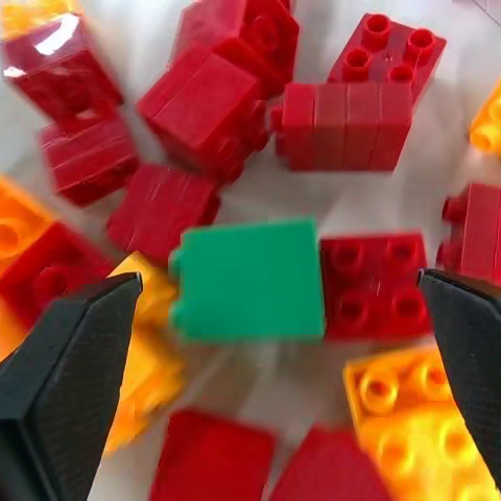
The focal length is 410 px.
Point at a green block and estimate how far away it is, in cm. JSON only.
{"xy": [251, 277], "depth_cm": 10.6}
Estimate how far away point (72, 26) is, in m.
0.137
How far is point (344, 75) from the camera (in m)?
0.138
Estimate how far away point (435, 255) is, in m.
0.132
